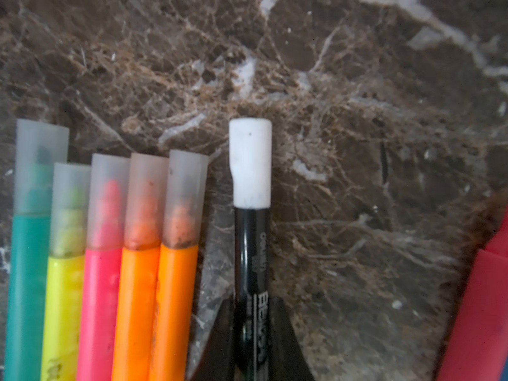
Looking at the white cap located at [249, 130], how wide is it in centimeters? 1.6 cm
